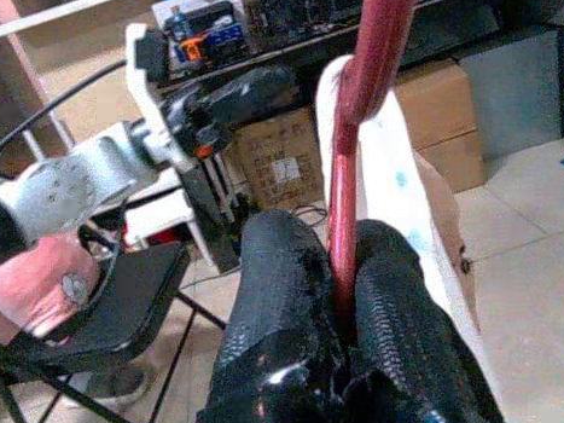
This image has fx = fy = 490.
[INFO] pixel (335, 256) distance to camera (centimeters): 7.7
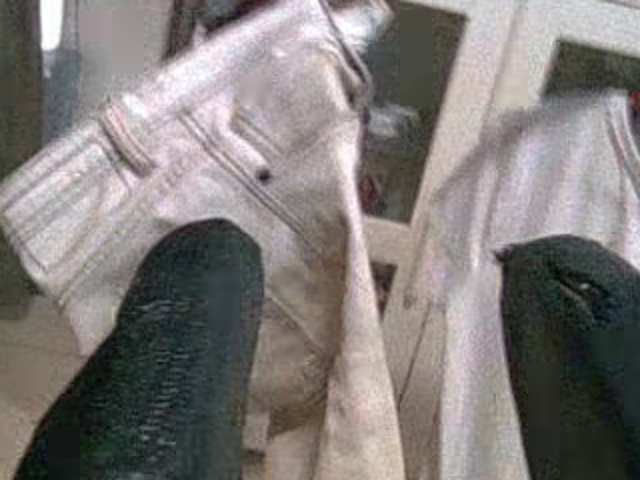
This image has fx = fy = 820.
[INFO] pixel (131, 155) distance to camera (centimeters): 50.4
